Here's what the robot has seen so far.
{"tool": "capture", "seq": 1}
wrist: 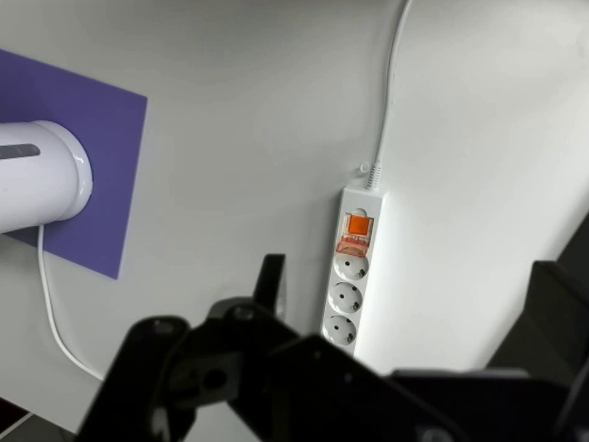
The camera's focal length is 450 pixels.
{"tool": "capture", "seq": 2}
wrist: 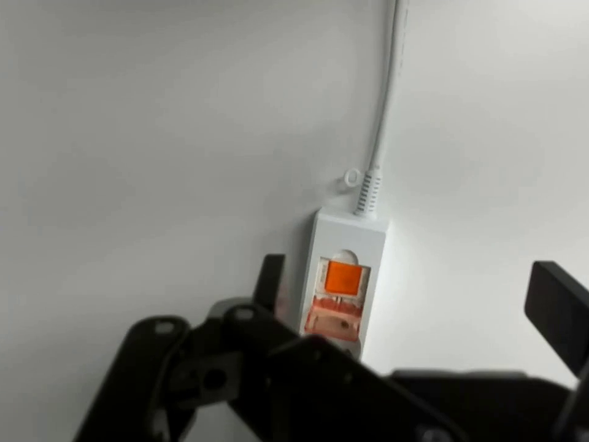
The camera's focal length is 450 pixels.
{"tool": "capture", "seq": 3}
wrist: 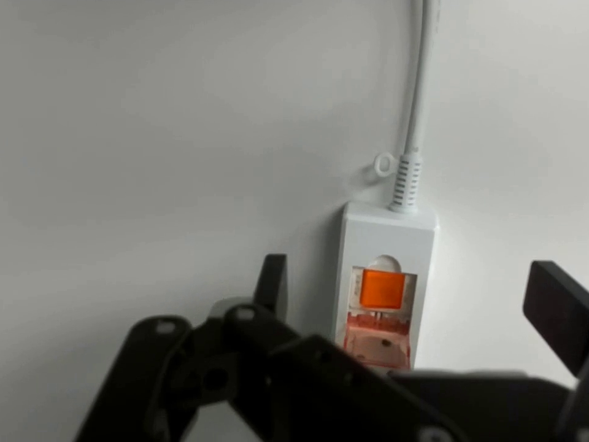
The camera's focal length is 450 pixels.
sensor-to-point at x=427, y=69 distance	23 centimeters
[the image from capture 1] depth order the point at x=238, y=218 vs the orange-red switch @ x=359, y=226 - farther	the point at x=238, y=218
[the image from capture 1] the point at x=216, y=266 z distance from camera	60 centimeters
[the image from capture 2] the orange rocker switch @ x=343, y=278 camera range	29 centimeters
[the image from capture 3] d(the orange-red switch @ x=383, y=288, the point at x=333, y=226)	5 centimeters
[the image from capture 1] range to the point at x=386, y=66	48 centimeters
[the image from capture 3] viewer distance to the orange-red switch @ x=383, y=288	23 centimeters
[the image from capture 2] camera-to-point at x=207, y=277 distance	34 centimeters
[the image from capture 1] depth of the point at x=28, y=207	54 centimeters
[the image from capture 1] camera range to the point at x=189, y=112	56 centimeters
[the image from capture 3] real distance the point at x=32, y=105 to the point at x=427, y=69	23 centimeters
